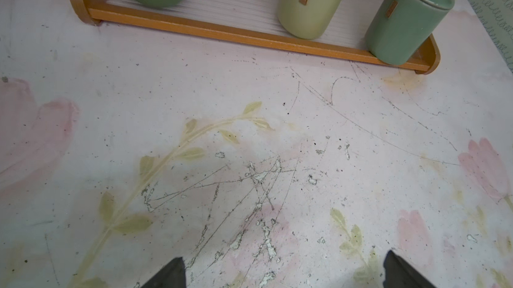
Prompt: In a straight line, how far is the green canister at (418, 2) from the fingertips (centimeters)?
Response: 31.0 cm

